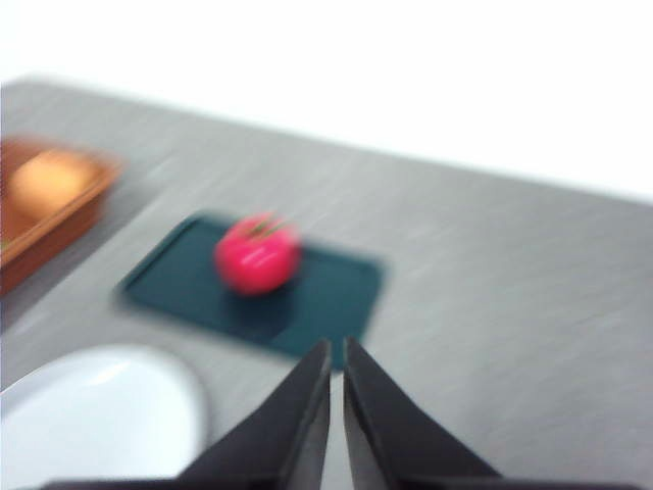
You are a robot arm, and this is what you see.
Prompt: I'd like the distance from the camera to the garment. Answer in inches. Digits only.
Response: not in the image

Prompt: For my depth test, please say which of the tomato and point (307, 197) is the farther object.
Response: point (307, 197)

